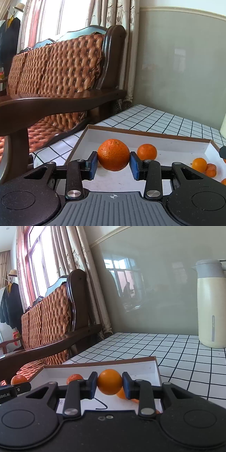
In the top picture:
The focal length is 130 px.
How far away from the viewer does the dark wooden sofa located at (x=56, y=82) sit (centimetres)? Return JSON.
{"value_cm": 72.3}
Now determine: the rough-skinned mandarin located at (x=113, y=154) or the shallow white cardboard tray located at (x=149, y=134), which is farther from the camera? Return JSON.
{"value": "shallow white cardboard tray"}
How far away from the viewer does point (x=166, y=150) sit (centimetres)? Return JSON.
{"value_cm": 30.6}
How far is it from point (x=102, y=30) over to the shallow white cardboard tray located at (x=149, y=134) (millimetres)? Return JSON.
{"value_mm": 599}
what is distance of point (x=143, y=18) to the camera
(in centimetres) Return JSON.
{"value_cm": 59.5}
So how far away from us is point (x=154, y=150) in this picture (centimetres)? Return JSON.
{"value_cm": 25.7}
